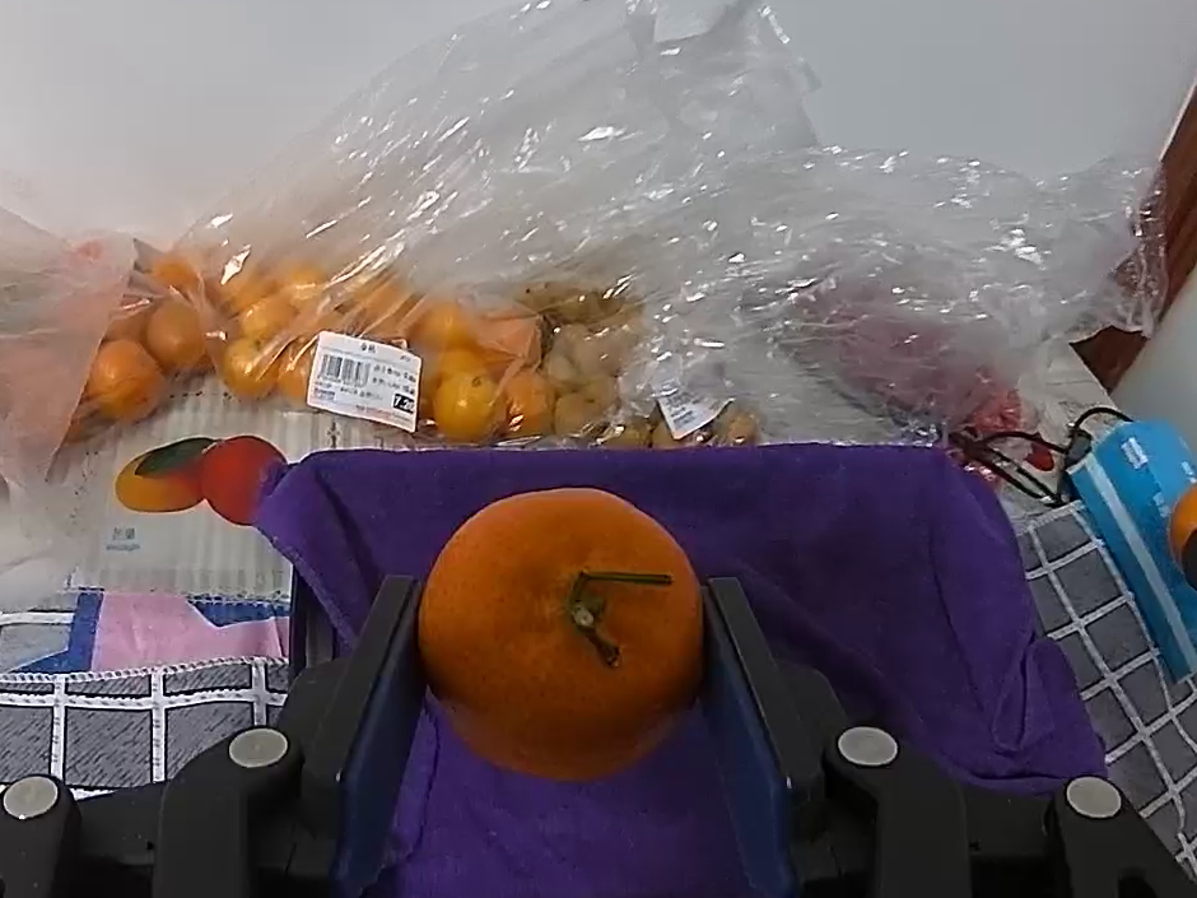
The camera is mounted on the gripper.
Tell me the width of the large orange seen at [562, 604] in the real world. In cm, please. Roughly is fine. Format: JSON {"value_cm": 4}
